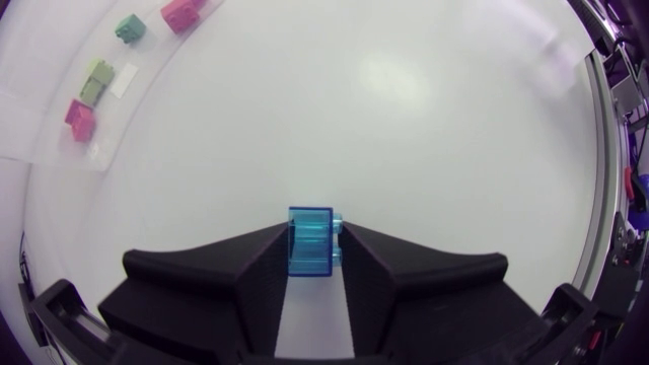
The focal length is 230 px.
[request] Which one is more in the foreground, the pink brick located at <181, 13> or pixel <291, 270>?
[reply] pixel <291, 270>
